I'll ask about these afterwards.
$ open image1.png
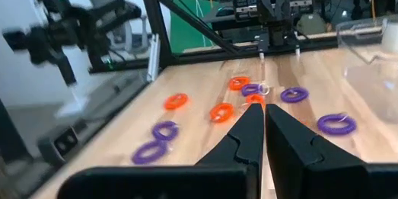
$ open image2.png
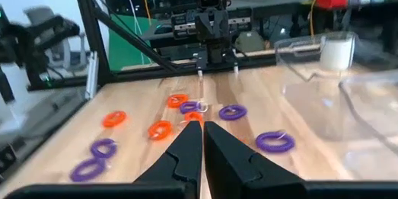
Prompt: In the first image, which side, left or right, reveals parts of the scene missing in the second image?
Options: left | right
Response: left

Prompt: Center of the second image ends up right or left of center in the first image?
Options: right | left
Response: right

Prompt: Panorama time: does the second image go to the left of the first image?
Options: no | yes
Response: no

